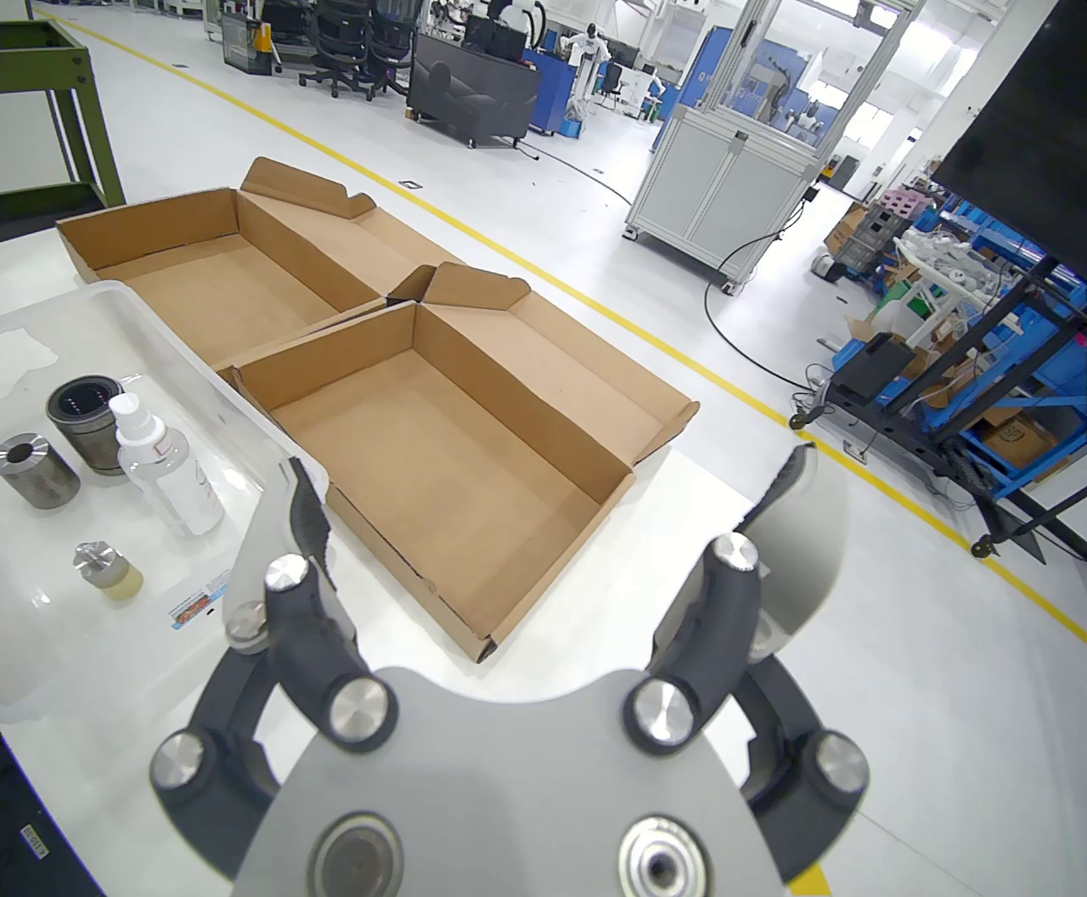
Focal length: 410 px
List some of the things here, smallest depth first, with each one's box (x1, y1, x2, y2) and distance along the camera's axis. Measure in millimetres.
1. silver metal cylinder: [73, 541, 131, 590], 247 mm
2. clear plastic spray bottle: [110, 392, 224, 537], 250 mm
3. open cardboard box: [222, 263, 698, 660], 461 mm
4. open cardboard box: [57, 158, 456, 369], 549 mm
5. black office chair: [298, 0, 374, 99], 3207 mm
6. black office chair: [367, 0, 424, 99], 3325 mm
7. white robot: [560, 23, 611, 121], 4286 mm
8. black monitor: [605, 38, 638, 69], 5340 mm
9. black office chair: [600, 61, 622, 109], 5365 mm

